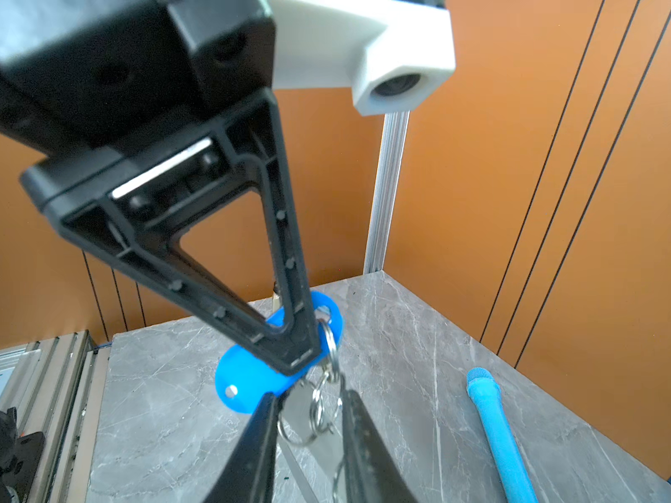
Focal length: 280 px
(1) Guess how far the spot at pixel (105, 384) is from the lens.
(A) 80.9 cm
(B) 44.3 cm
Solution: (B) 44.3 cm
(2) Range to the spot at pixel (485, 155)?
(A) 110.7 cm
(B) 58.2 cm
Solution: (B) 58.2 cm
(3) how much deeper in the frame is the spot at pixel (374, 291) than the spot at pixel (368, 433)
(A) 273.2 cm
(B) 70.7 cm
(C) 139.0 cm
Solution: (B) 70.7 cm
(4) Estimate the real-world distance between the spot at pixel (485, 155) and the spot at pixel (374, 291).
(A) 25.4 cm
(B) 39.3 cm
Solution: (B) 39.3 cm
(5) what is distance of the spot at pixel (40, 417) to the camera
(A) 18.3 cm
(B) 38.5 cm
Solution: (B) 38.5 cm
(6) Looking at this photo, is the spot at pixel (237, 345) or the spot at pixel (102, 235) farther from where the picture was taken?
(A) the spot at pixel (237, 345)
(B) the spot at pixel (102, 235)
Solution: (A) the spot at pixel (237, 345)
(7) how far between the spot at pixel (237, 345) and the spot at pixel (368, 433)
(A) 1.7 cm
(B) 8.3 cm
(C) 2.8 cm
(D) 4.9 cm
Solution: (D) 4.9 cm
